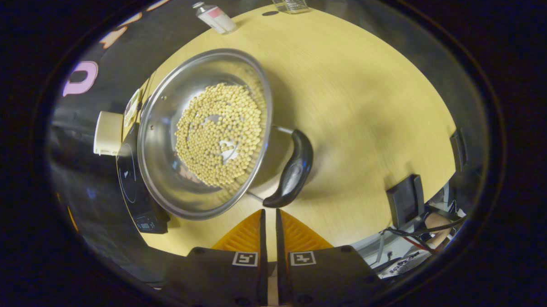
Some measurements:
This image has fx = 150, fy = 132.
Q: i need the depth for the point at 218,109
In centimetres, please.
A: 23.6 cm.
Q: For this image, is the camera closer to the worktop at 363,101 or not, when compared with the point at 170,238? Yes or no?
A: yes
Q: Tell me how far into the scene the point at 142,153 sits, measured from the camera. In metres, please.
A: The point at 142,153 sits about 0.186 m away.
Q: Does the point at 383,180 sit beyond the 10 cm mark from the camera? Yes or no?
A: yes
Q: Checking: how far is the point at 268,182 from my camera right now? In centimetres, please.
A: 20.5 cm or so.
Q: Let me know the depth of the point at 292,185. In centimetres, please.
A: 11.5 cm.
